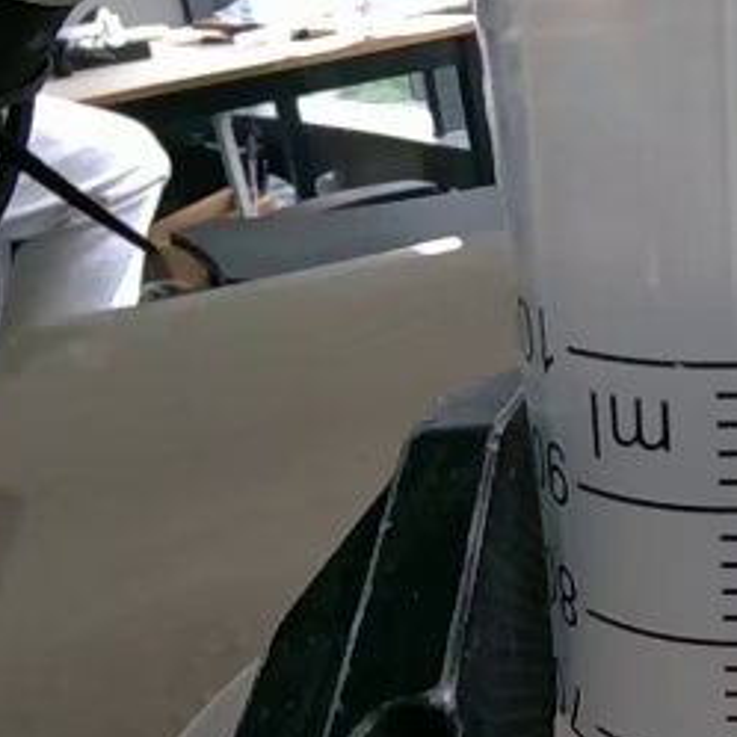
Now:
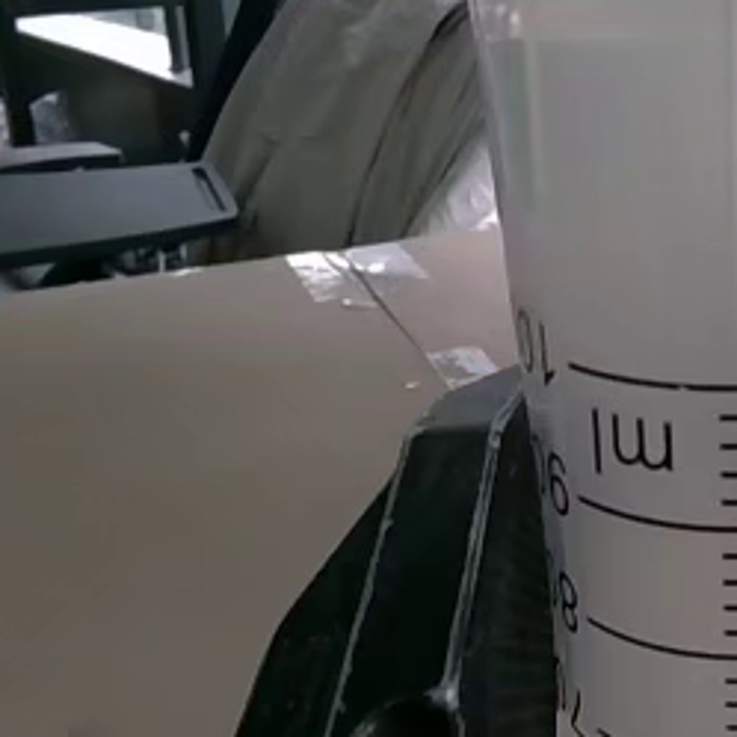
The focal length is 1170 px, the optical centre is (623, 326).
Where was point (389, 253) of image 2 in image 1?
out of view
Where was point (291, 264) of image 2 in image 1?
hidden
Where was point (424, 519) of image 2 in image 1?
on the gripper
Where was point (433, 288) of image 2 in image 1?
out of view
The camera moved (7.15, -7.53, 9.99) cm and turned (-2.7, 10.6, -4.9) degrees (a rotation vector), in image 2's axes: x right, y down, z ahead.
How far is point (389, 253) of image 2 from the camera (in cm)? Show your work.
In image 1: out of view, so can't triangulate
Estimated depth: about 58.7 cm
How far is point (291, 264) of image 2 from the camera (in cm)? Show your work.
In image 1: hidden, so can't triangulate
Estimated depth: about 56.8 cm
